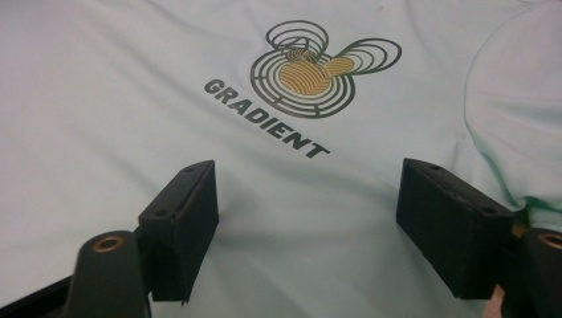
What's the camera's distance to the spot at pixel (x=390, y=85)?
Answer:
I'd say 13.7 centimeters.
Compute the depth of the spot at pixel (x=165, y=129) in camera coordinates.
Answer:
Somewhere near 12.8 centimeters.
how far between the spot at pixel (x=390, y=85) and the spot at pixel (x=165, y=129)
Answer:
Somewhere around 10.7 centimeters.
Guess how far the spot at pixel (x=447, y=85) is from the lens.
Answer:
Somewhere near 14.0 centimeters.
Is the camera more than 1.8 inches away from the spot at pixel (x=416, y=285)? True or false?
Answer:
True
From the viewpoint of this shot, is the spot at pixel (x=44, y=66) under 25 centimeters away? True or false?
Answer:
True
